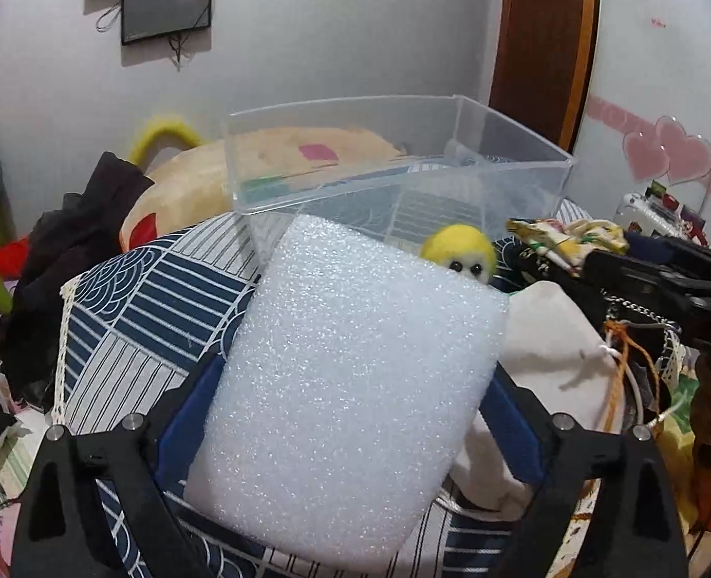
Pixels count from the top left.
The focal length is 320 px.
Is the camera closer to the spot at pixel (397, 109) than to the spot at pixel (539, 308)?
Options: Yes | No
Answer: No
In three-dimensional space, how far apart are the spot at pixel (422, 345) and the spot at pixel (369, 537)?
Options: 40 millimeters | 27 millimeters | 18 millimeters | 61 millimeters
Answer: 61 millimeters
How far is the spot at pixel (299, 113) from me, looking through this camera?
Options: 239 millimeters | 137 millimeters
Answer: 239 millimeters
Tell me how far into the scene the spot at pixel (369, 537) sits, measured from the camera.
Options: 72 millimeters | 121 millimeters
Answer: 72 millimeters
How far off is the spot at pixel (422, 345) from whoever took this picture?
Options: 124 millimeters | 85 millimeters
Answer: 85 millimeters
